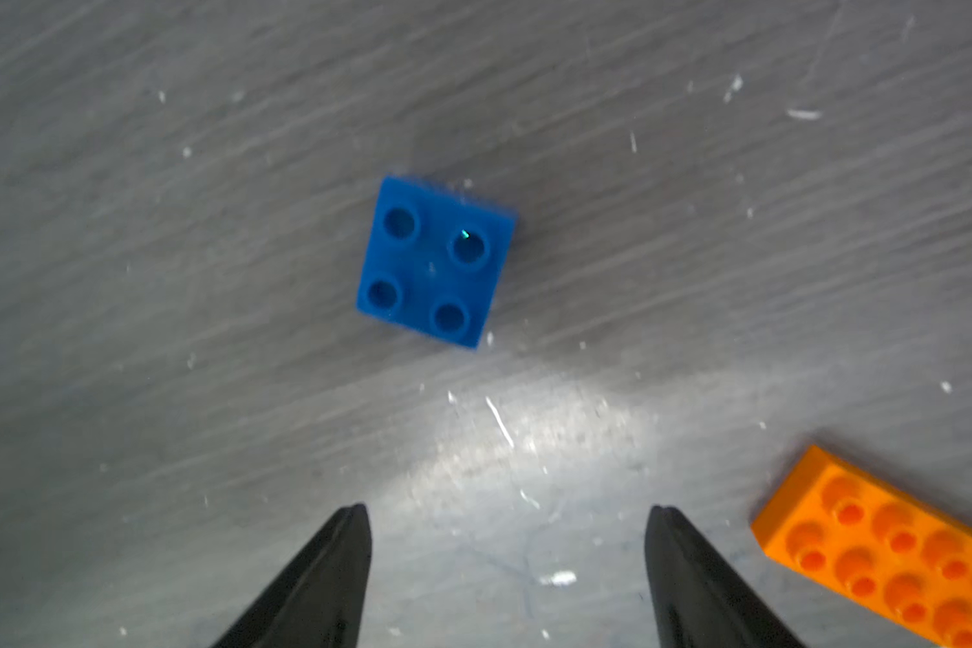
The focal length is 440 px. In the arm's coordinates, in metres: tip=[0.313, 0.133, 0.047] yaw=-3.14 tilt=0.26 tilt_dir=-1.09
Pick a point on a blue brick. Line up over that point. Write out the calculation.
Blue brick: at (441, 240)
Spot straight below the gripper: (538, 435)
Error right in the picture ≈ -0.021 m
Error up in the picture ≈ 0.057 m
Picture right, in the arm's axes = (cos(yaw), sin(yaw)) = (cos(-3.14), sin(-3.14)) = (-1.000, -0.002)
Picture up, in the arm's axes = (-sin(yaw), cos(yaw)) = (0.002, -1.000)
Move = error right × picture right + error up × picture up = -0.021 × (-1.000, -0.002) + 0.057 × (0.002, -1.000) = (0.021, -0.057) m
New position = tip + move = (0.313, 0.133) + (0.021, -0.057) = (0.334, 0.076) m
Distance to move = √(0.021² + (-0.057)²) = 0.061 m
Already lined up (within 0.02 m)? 0.061 ≥ 0.02, so no
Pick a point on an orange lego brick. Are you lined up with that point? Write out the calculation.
Orange lego brick: at (863, 539)
Spot straight below the gripper: (538, 435)
Error right in the picture ≈ 0.089 m
Error up in the picture ≈ -0.018 m
Picture right, in the arm's axes = (cos(yaw), sin(yaw)) = (cos(-3.14), sin(-3.14)) = (-1.000, -0.002)
Picture up, in the arm's axes = (-sin(yaw), cos(yaw)) = (0.002, -1.000)
Move = error right × picture right + error up × picture up = 0.089 × (-1.000, -0.002) + (-0.018) × (0.002, -1.000) = (-0.089, 0.018) m
New position = tip + move = (0.313, 0.133) + (-0.089, 0.018) = (0.224, 0.151) m
Distance to move = √((-0.089)² + 0.018²) = 0.091 m
Lined up (within 0.02 m)? 0.091 ≥ 0.02, so no
